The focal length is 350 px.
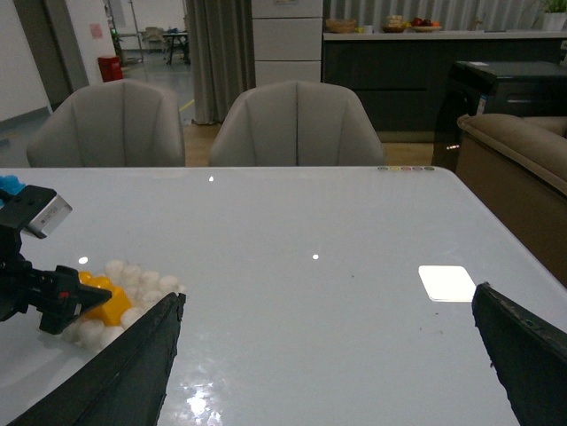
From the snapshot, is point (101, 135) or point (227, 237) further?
point (101, 135)

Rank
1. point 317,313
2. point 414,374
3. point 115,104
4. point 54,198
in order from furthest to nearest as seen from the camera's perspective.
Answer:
point 115,104
point 317,313
point 414,374
point 54,198

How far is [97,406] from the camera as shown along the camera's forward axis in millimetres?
63

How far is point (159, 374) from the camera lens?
0.280ft

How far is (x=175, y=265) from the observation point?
54.9 cm

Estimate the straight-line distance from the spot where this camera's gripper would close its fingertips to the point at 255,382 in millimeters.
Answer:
314

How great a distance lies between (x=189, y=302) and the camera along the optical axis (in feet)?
1.562

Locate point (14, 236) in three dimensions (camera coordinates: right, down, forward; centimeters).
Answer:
(-22.9, 1.6, 29.7)

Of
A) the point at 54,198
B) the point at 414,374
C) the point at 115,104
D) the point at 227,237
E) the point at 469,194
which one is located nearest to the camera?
the point at 54,198

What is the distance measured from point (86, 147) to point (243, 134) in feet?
1.641

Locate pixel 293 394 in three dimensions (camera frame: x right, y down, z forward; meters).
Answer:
(0.010, 0.182, 0.360)

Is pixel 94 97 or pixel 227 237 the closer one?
pixel 227 237

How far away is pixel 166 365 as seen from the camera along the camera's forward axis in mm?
89

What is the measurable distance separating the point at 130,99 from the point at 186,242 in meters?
0.636

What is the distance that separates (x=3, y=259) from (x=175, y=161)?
2.263 ft

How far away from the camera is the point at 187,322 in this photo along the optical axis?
444 mm

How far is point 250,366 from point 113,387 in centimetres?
34.7

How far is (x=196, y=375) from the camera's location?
37.9 centimetres

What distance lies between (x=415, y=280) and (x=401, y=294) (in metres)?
0.040

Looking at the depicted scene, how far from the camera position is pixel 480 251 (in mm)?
577

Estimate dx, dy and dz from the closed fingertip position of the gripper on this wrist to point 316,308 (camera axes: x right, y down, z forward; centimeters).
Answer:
(3.6, 9.8, 36.8)

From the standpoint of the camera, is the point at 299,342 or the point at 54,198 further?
the point at 299,342

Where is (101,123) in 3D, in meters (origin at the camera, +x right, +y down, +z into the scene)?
(-0.545, -0.279, 1.045)

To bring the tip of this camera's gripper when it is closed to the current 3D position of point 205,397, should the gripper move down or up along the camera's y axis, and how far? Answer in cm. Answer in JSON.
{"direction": "down", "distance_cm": 16.1}

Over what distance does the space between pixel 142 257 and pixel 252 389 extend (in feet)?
0.999

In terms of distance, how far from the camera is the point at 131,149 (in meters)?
1.045

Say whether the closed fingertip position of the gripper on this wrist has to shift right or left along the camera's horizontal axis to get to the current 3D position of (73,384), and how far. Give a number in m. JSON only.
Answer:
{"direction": "left", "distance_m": 0.048}
